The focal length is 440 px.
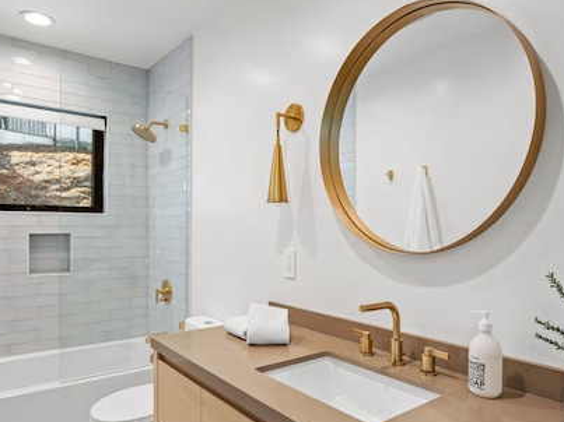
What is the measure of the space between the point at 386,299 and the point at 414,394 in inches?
14.2

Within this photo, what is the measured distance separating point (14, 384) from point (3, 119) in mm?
1733

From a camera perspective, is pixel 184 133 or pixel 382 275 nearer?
pixel 382 275

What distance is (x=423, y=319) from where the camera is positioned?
1360 mm

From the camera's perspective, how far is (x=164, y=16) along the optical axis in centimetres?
261

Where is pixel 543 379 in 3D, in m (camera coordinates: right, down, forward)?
(0.65, 0.42, 1.06)

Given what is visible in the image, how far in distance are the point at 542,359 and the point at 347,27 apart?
1.28m

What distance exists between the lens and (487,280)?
3.94 feet

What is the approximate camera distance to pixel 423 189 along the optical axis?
1.39 m

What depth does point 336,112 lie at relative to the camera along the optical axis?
5.59 ft

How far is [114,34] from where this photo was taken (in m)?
2.88

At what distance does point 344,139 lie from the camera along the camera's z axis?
5.52ft

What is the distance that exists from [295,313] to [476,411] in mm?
943

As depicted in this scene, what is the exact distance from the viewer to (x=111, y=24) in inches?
108

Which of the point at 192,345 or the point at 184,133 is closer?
the point at 192,345

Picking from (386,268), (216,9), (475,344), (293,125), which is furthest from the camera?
(216,9)

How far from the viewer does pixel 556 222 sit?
107 cm

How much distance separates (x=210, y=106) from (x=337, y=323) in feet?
4.97

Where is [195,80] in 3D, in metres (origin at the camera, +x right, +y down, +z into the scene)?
(-0.53, -0.80, 2.74)

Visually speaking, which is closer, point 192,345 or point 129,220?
point 192,345

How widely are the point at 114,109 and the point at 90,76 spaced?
0.53 metres

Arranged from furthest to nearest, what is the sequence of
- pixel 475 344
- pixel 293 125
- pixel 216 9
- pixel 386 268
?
pixel 216 9, pixel 293 125, pixel 386 268, pixel 475 344

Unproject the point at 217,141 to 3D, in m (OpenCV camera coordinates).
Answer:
(-0.36, -0.39, 2.48)
